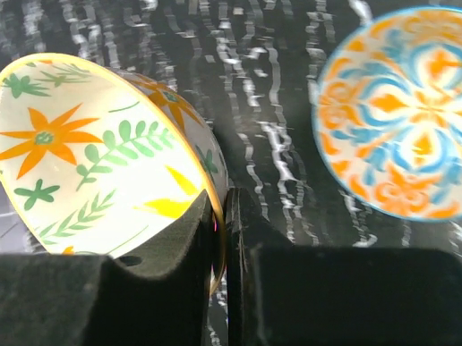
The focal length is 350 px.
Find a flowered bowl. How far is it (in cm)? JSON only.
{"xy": [422, 106], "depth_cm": 23.3}
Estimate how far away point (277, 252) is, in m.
0.04
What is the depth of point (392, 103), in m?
0.24
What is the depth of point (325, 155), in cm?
23.6
